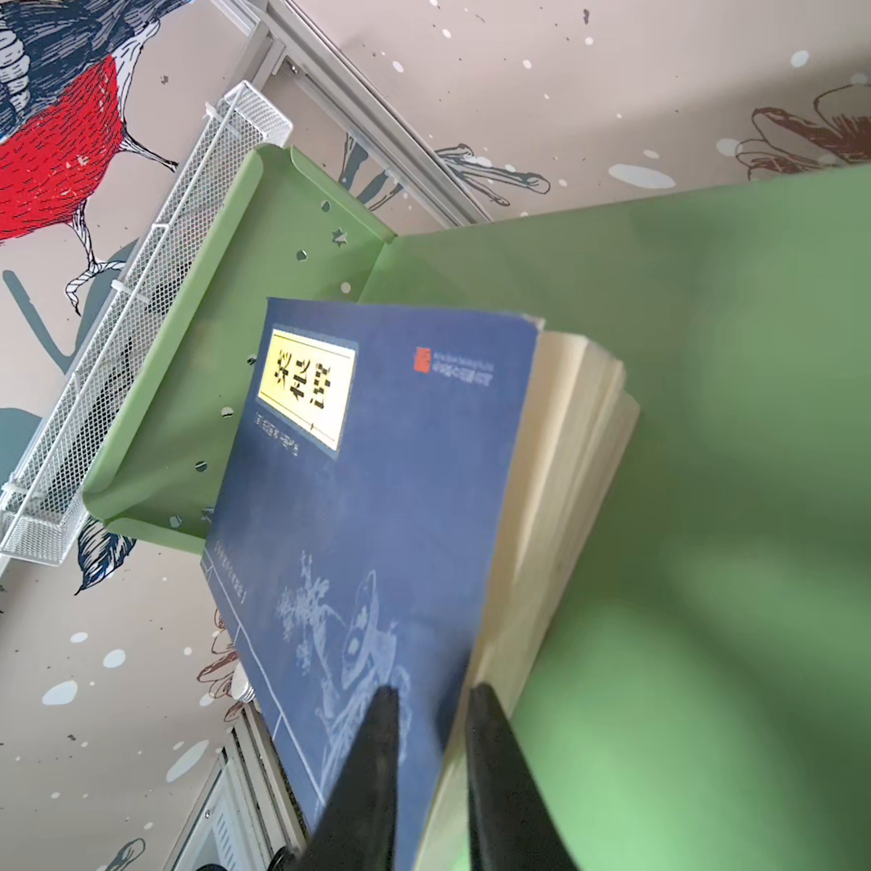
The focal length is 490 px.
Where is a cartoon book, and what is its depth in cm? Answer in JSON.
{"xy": [431, 440], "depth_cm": 11.8}
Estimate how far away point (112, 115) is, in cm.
47.9
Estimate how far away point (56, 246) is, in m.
0.481
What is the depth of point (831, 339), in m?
0.109
